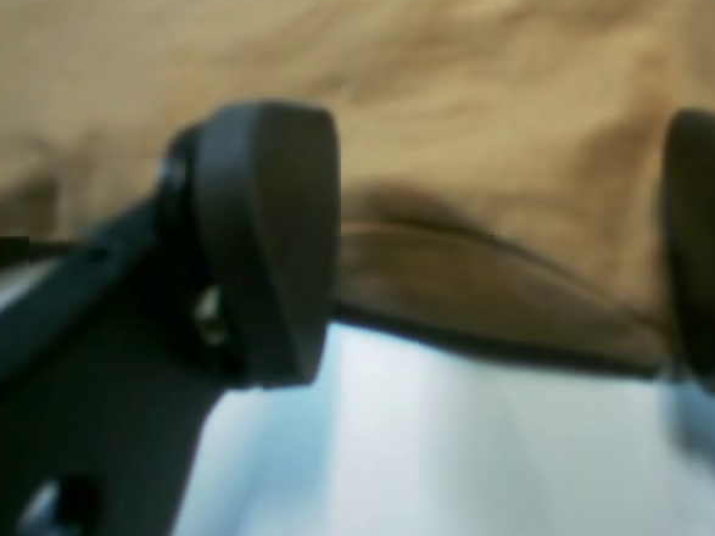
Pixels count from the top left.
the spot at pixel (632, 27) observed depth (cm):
13
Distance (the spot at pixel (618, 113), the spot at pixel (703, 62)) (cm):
2
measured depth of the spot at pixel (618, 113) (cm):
12
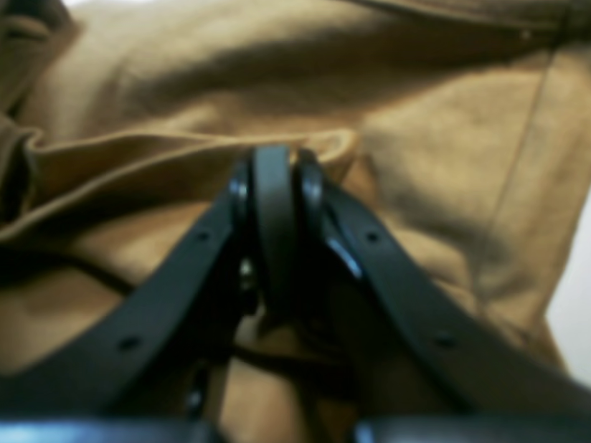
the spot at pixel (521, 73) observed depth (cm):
12
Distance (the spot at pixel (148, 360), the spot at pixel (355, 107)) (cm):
11
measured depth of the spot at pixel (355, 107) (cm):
13
